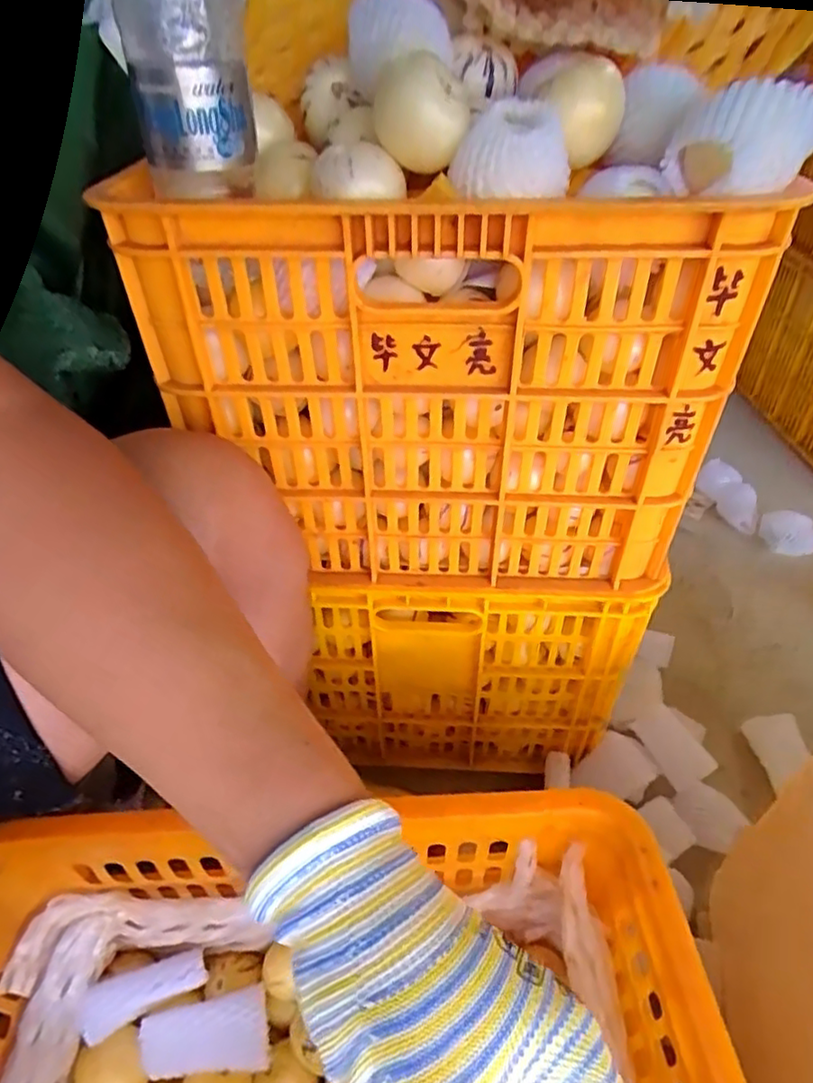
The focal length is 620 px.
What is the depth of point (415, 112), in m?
0.333
